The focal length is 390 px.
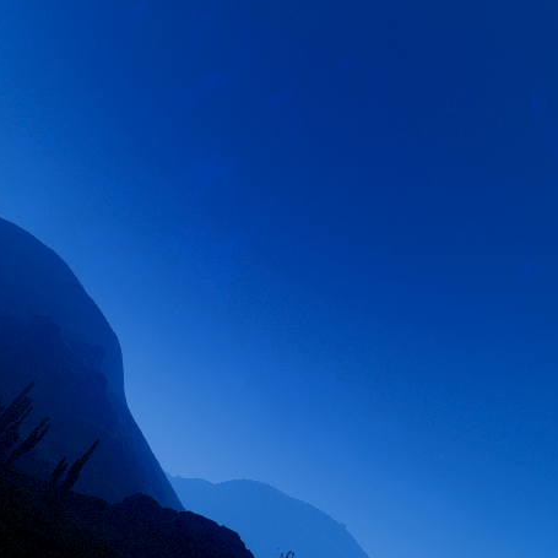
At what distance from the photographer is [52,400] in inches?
2502

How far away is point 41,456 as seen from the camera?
145ft

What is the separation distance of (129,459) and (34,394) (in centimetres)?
2009

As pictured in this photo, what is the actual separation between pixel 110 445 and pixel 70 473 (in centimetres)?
4872

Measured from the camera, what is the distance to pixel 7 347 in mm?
65509

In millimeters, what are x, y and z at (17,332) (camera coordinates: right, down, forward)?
(-48685, 9903, 70860)

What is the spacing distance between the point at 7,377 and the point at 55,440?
1275cm

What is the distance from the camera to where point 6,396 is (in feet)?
187

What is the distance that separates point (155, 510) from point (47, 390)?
40148 mm

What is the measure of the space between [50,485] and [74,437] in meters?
43.6

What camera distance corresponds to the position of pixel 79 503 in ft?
96.2

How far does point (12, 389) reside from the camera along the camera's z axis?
58823 mm

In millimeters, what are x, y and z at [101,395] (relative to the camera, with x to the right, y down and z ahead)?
(-34790, 22468, 76490)

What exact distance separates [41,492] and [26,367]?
47.9 meters

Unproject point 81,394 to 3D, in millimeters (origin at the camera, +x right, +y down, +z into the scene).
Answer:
(-36022, 20754, 71084)

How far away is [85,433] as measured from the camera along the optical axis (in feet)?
204

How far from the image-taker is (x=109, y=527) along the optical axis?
100 ft

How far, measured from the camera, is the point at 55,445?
188 ft
